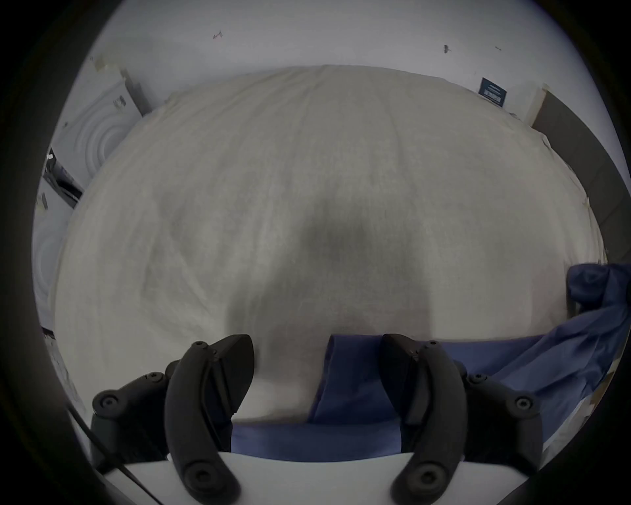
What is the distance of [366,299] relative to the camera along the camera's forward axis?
115mm

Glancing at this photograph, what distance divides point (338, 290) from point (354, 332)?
2.9 centimetres

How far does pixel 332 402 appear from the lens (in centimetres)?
8.9

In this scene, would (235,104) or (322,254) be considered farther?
(235,104)

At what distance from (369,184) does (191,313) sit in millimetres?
181

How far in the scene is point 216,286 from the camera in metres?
0.12

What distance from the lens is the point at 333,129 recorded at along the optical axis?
7.62 inches

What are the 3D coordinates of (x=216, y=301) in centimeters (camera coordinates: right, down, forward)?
(-7.2, 3.5, 11.9)

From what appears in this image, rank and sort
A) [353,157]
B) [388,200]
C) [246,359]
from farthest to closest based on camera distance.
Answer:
[353,157], [388,200], [246,359]

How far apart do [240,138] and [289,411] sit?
285 millimetres

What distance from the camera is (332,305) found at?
0.12 metres

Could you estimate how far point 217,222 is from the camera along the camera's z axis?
147mm

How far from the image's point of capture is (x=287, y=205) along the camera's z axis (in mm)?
148

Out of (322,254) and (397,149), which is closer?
(322,254)

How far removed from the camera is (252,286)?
0.12 meters

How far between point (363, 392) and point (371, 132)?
25.6 cm

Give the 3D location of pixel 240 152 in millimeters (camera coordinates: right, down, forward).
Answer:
(-89, -119, 187)

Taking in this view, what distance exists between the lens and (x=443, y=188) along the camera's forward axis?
151 mm

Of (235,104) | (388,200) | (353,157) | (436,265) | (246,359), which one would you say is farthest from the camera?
(235,104)

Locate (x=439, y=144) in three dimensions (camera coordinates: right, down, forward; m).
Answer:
(0.163, -0.142, 0.182)

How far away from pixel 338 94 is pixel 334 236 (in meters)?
0.30

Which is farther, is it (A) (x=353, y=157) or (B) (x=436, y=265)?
(A) (x=353, y=157)

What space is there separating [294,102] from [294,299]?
310 mm
